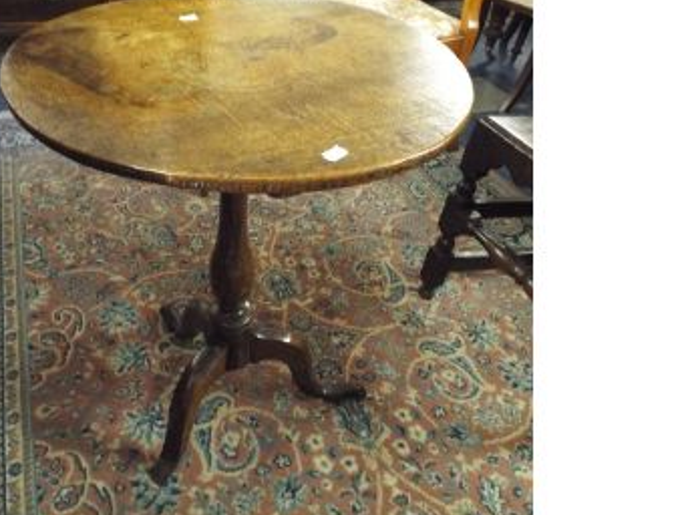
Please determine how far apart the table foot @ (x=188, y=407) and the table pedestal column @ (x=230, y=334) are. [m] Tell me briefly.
0.15 meters or so.

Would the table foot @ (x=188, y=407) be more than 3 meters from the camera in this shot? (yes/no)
no

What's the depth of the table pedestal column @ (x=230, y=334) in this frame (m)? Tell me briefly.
About 1.23 meters.

